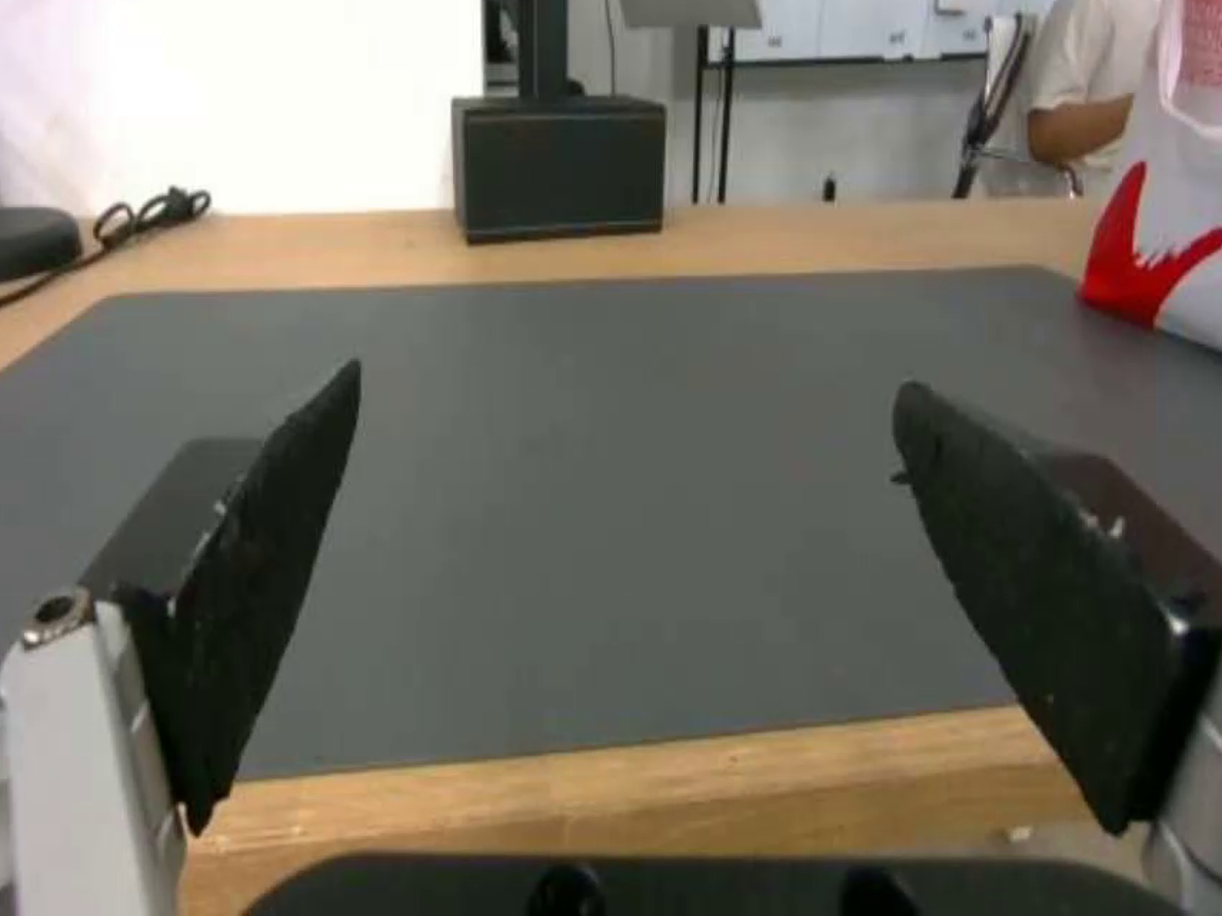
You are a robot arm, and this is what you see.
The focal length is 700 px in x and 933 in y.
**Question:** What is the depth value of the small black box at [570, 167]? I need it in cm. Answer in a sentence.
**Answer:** The camera is separated from the small black box at [570, 167] by 66.9 cm.

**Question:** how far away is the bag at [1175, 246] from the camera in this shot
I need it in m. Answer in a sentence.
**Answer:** Measured from the camera, the bag at [1175, 246] is 0.454 m away.

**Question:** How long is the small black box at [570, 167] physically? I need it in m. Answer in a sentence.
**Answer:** The estimate for the length of the small black box at [570, 167] is 0.205 m.

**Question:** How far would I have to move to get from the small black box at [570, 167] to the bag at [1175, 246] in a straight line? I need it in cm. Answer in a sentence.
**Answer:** Measured point to point, the small black box at [570, 167] and the bag at [1175, 246] are 46.2 cm apart.

